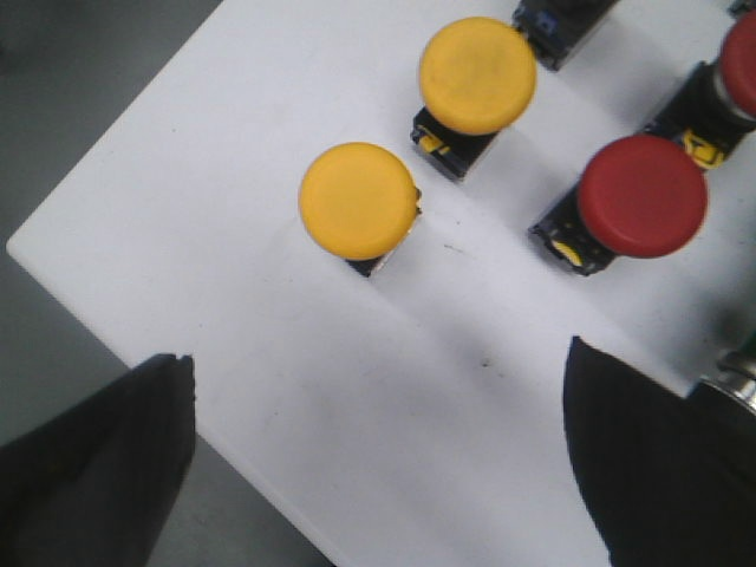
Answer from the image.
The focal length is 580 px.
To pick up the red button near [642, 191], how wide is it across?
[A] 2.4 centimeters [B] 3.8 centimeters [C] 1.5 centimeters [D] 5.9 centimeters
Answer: [B]
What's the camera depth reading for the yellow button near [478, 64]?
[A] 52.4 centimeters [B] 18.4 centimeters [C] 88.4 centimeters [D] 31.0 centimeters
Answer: [B]
